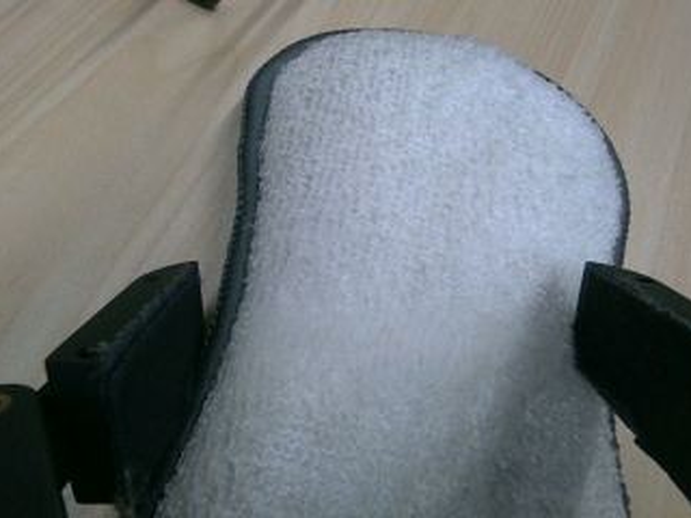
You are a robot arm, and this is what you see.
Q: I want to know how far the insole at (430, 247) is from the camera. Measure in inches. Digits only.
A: 3.8
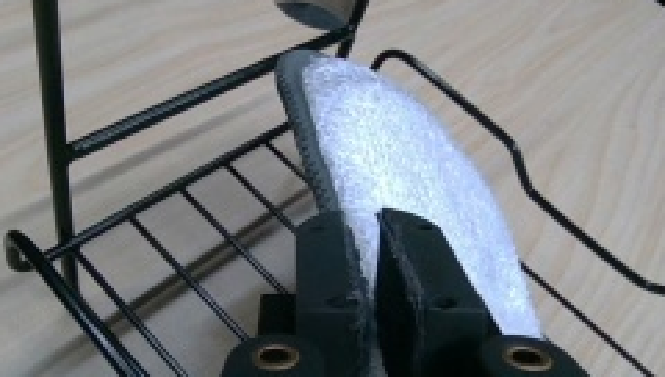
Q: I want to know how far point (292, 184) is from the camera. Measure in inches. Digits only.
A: 9.2
